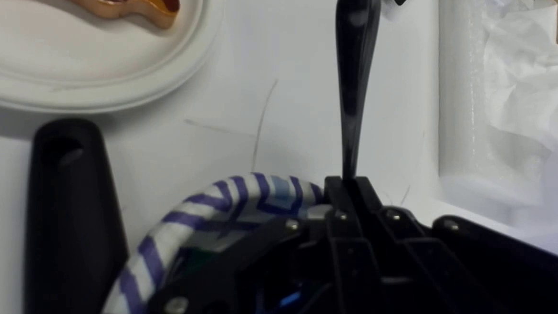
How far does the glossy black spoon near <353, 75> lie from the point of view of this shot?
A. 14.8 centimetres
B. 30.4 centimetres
A.
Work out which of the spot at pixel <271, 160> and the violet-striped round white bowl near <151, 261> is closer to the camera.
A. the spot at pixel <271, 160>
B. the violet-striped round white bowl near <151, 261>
B.
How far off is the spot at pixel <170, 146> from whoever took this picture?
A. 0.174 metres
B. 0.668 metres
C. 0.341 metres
A.
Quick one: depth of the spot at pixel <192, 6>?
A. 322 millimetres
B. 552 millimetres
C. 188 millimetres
C.
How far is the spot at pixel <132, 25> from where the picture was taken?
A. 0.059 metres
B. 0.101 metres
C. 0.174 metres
C.
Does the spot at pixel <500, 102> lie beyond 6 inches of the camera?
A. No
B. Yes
B.
